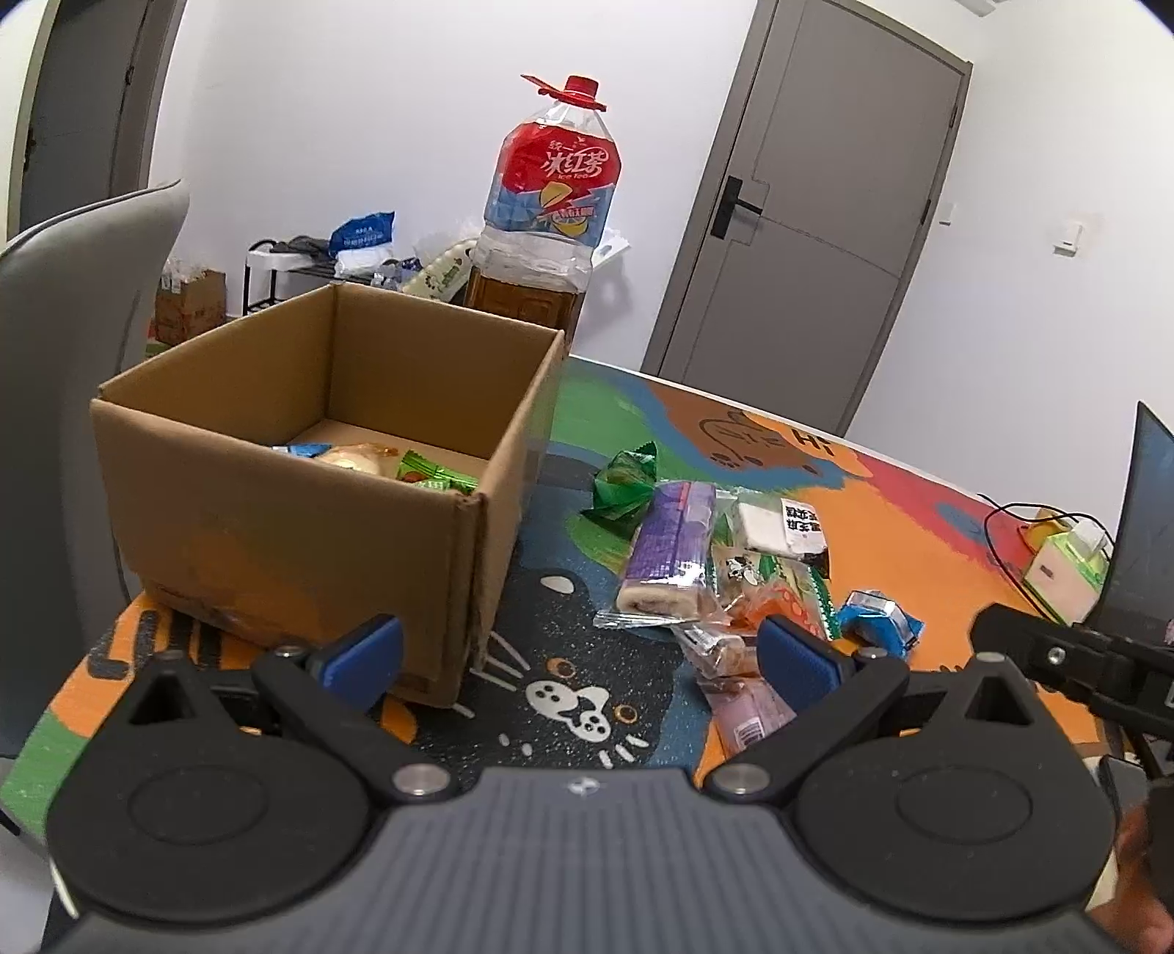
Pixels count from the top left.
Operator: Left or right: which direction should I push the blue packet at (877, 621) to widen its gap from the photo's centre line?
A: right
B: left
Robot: A
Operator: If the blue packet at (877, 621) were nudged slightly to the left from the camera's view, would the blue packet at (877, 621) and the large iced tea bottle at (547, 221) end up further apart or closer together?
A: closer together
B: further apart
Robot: A
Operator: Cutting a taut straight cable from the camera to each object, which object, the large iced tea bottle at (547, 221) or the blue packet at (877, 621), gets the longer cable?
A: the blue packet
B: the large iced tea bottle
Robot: B
